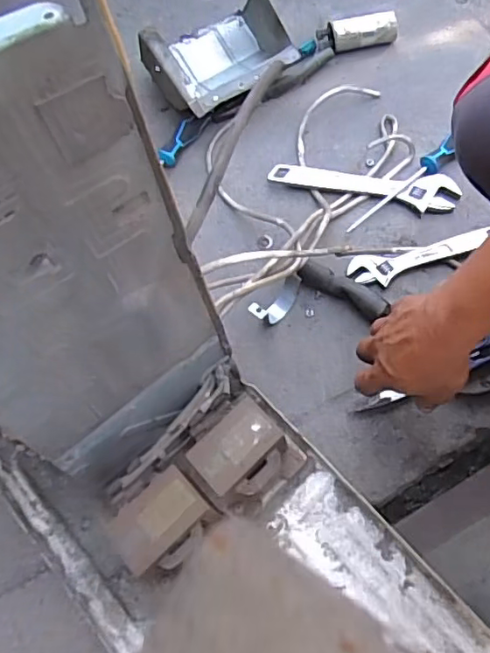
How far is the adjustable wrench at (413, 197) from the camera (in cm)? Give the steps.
Edge pixels: (269, 181), (463, 194)
Real size parallel to the image plane ≈ 25.3 cm
Size in the image = √((463 - 269)² + (194 - 181)²) = 194 px
Focal length ≈ 570 px
Distance = focal length · real size / size in the image = 570 · 25.3 / 194 = 74.3 cm
